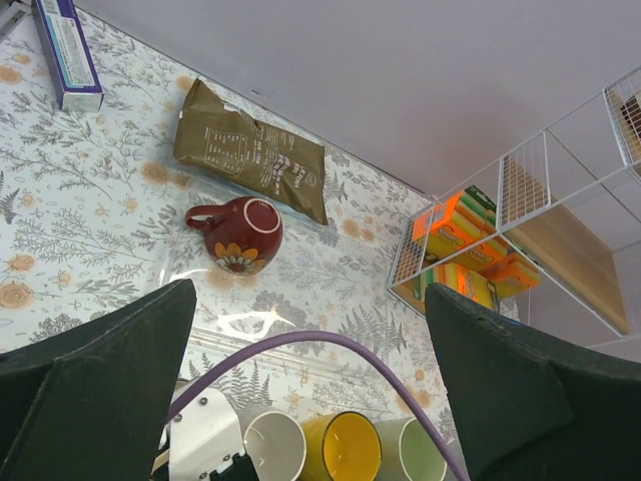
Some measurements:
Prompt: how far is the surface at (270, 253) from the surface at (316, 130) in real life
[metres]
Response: 0.374 m

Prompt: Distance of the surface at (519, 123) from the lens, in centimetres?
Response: 77.3 cm

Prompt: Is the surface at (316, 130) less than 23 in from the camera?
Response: Nope

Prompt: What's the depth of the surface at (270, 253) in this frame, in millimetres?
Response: 555 mm

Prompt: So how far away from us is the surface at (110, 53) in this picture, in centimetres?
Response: 62.3 cm

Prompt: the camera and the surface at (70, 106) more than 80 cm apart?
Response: Nope

